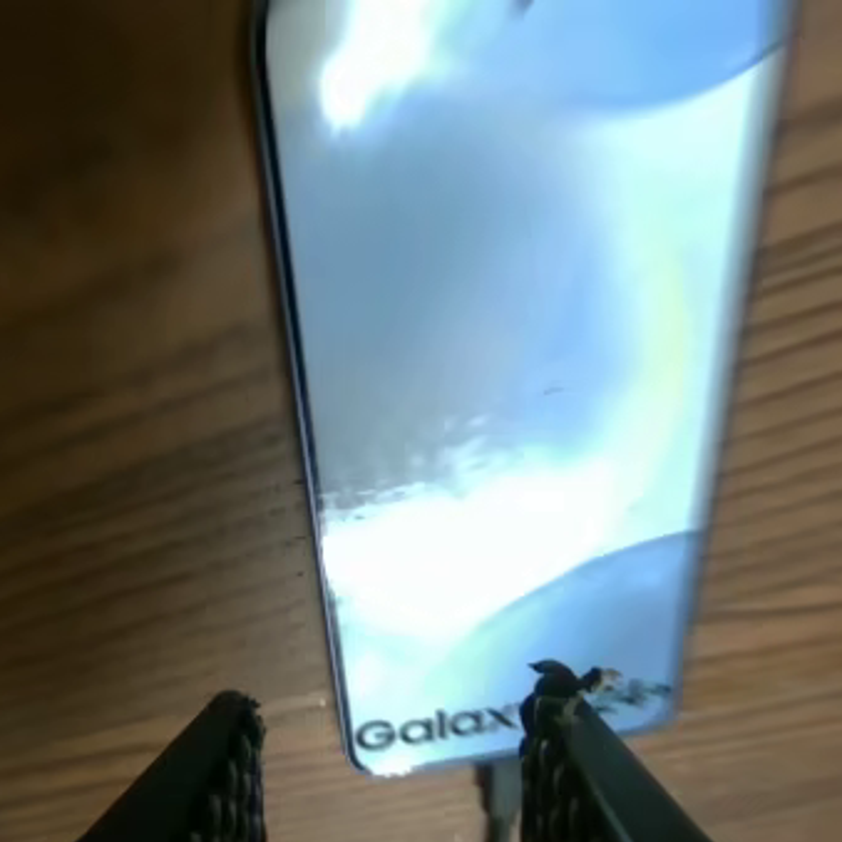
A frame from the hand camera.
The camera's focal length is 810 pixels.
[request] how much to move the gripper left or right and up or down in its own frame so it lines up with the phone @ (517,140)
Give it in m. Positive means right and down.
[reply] 0.022, -0.061
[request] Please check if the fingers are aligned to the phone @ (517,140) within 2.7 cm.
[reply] no
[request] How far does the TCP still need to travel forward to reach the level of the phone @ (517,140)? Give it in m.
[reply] 0.052
